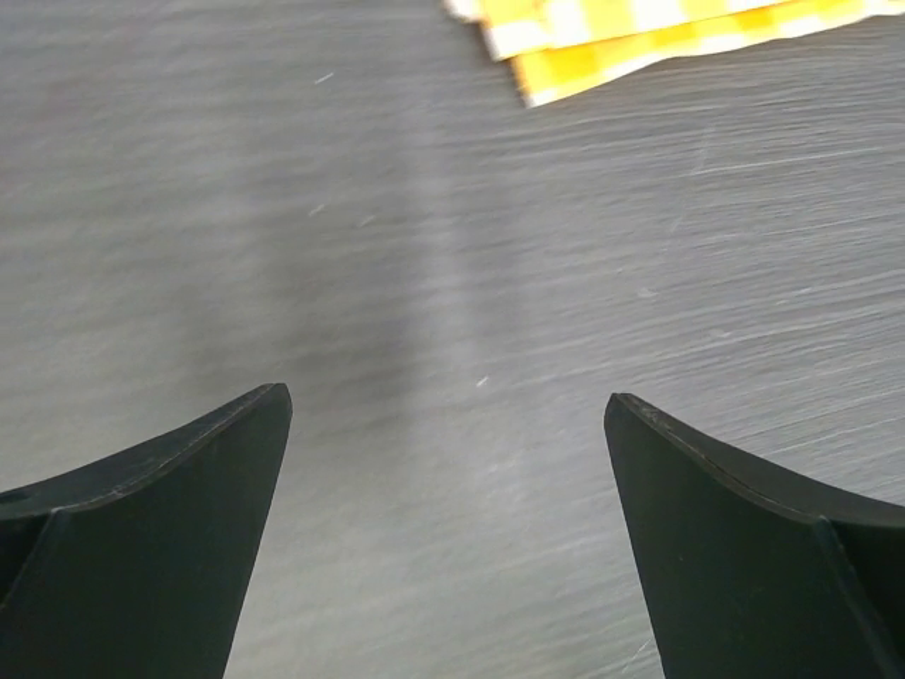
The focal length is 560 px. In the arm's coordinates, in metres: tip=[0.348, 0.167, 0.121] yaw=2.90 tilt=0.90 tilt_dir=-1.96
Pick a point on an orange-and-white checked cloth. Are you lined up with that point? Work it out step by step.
Orange-and-white checked cloth: at (567, 48)
Going straight down, the gripper lands at: (403, 381)
Offset right in the image ≈ 0.071 m
Offset up in the image ≈ 0.154 m
Image right, in the arm's axes = (cos(yaw), sin(yaw)) = (cos(2.90), sin(2.90)) = (-0.971, 0.239)
Image up, in the arm's axes = (-sin(yaw), cos(yaw)) = (-0.239, -0.971)
Move = offset right × image right + offset up × image up = 0.071 × (-0.971, 0.239) + 0.154 × (-0.239, -0.971) = (-0.106, -0.133) m
Goal = tip + move = (0.348, 0.167) + (-0.106, -0.133) = (0.242, 0.034) m
Distance to move = √((-0.106)² + (-0.133)²) = 0.170 m
Lined up (within 0.02 m)? 0.170 ≥ 0.02, so no
